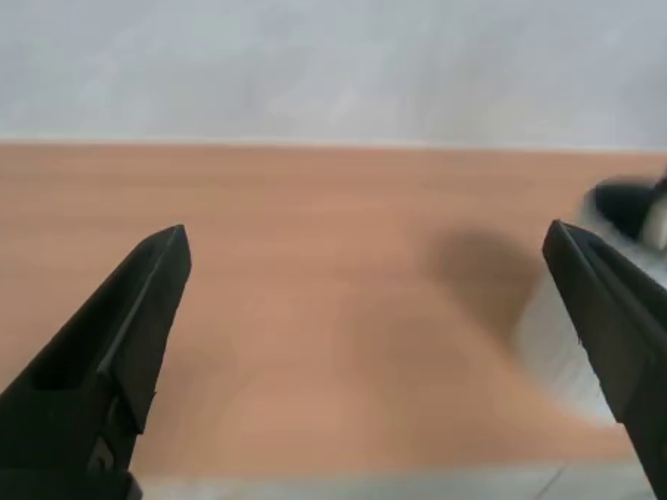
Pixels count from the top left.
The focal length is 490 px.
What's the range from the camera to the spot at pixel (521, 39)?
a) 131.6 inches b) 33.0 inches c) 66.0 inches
b) 33.0 inches
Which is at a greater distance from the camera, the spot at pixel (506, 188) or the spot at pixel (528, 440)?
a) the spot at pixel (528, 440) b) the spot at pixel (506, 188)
b) the spot at pixel (506, 188)
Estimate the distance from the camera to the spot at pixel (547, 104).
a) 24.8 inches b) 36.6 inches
b) 36.6 inches
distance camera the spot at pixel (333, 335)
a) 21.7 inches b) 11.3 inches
a) 21.7 inches
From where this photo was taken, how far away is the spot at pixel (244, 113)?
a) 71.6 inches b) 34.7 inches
b) 34.7 inches
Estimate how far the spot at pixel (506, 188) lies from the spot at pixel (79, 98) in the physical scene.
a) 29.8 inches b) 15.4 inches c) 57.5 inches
a) 29.8 inches
